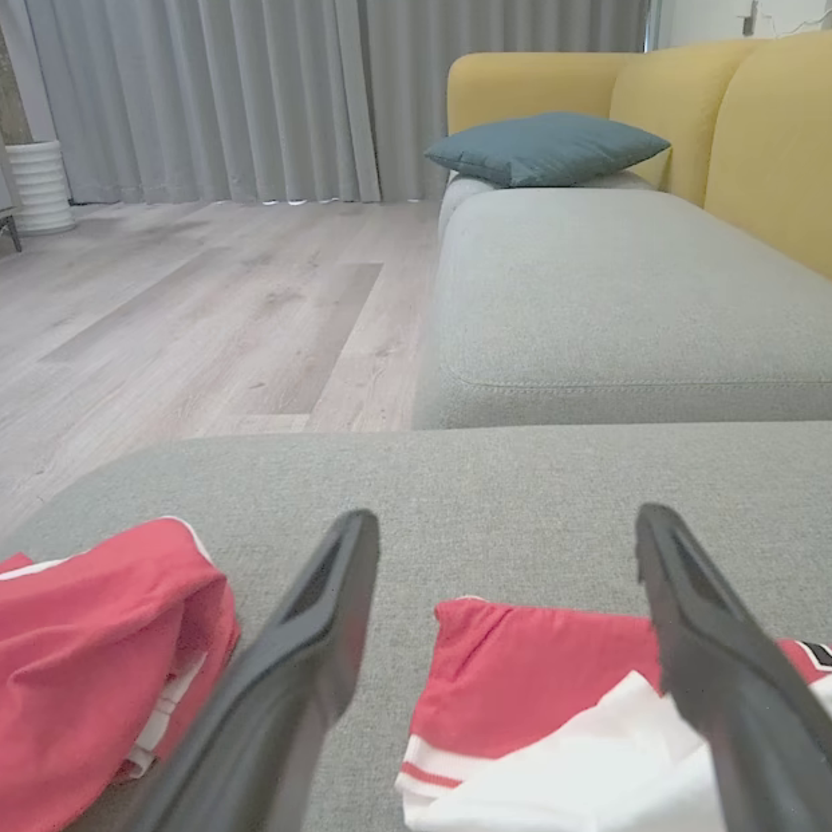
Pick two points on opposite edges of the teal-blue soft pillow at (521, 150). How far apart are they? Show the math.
Real span ≈ 63.4 cm
Edges: (428, 150), (663, 150)
Span in pixels = 663 - 428 = 235 px
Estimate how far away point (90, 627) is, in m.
0.206
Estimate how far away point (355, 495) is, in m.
0.380
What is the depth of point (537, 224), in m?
1.121
